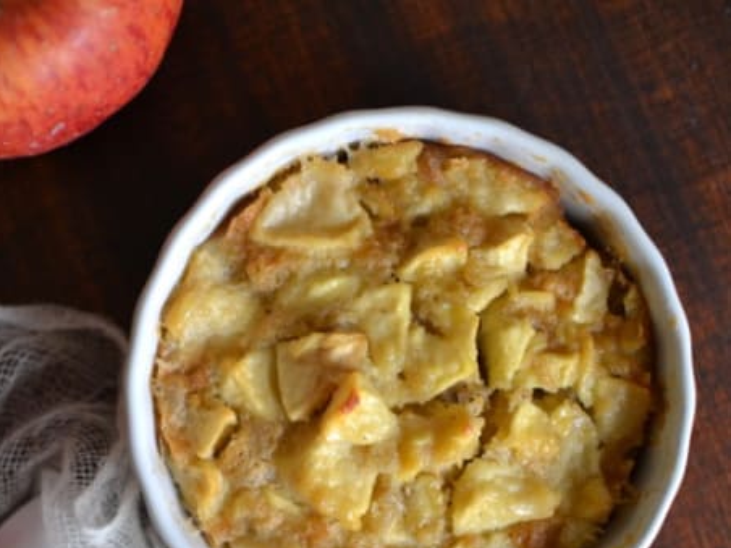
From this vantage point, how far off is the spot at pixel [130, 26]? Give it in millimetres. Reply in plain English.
The depth of the spot at pixel [130, 26] is 461 mm.
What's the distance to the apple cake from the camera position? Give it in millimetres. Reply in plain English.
The camera depth at the apple cake is 465 mm.
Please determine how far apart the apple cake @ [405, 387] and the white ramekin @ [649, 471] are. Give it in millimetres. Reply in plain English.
The real-world distance between the apple cake @ [405, 387] and the white ramekin @ [649, 471] is approximately 61 mm.
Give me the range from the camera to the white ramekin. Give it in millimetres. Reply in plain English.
In this image, the depth of the white ramekin is roughly 471 mm.
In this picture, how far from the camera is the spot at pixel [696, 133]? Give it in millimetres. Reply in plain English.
The picture puts the spot at pixel [696, 133] at a depth of 496 mm.
